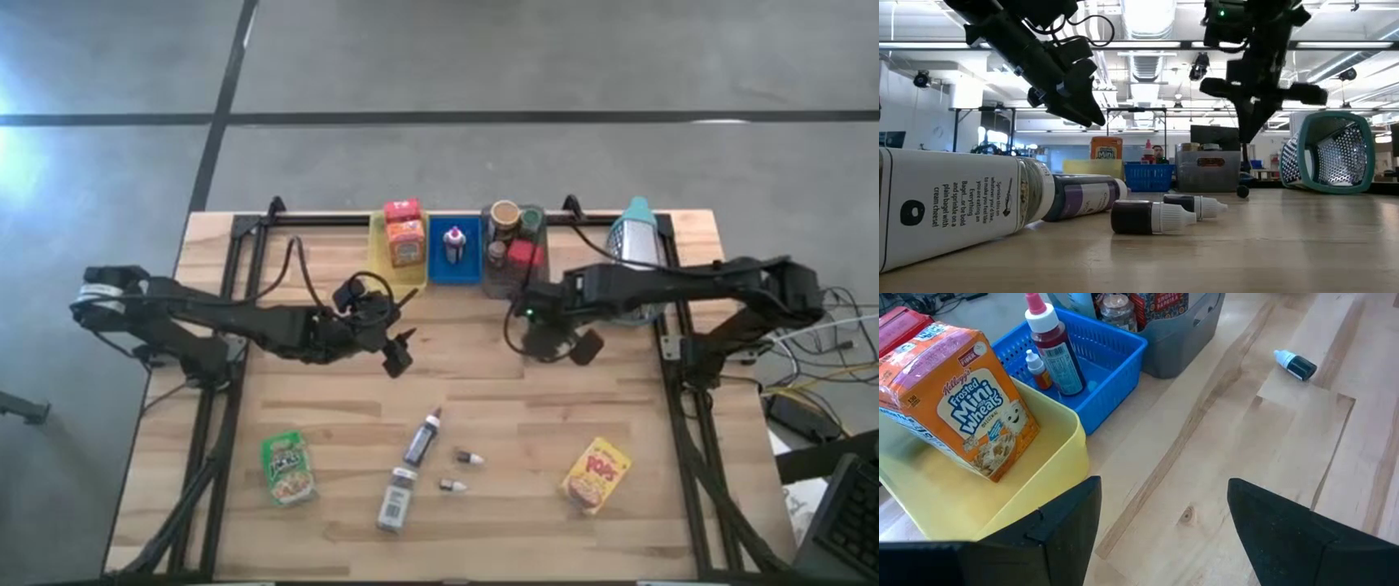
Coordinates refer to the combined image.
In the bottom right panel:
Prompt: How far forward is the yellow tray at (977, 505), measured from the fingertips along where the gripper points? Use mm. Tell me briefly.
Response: 112 mm along the approach axis.

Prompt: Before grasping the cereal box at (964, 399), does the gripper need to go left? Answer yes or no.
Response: Yes

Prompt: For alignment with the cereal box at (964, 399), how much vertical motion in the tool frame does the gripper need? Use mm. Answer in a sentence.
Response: Jog 19 mm up.

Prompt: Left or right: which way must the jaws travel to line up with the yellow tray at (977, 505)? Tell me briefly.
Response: Left, no doubt.

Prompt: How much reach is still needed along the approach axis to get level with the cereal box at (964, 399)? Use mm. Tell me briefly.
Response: Approximately 96 mm.

